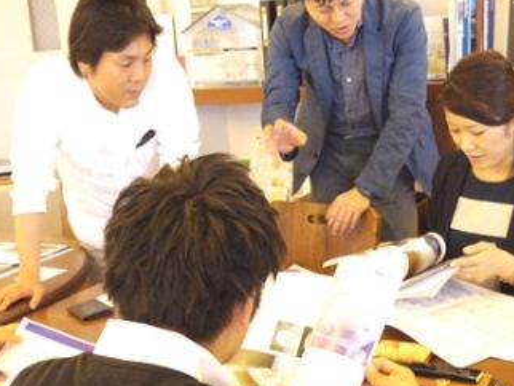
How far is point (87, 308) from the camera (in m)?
1.84
